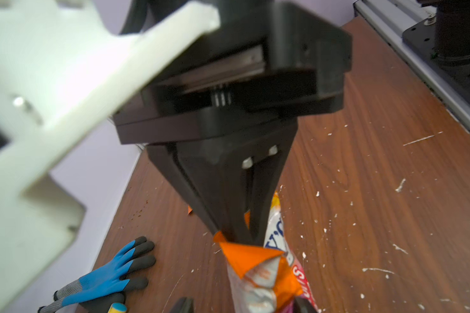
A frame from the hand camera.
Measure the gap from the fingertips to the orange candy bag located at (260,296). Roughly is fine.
approx. 10 millimeters
